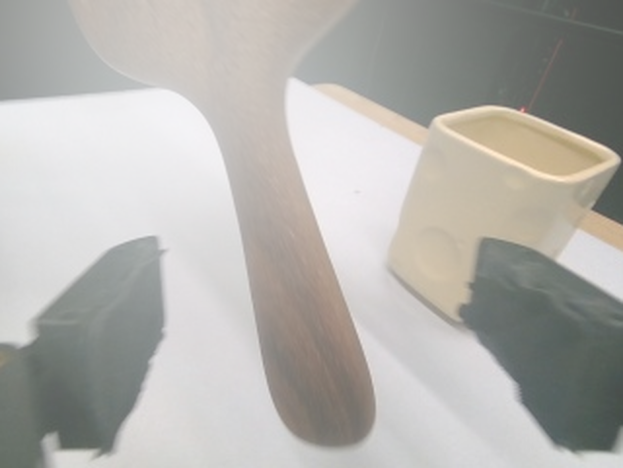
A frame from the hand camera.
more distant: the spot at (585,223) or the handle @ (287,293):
The spot at (585,223).
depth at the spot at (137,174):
0.35 m.
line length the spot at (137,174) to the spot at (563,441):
0.34 m.
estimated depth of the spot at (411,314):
0.27 m.
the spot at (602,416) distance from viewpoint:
0.07 m.
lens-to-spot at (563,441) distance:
0.07 m.
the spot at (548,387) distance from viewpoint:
0.08 m.
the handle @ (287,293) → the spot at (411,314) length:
0.18 m.
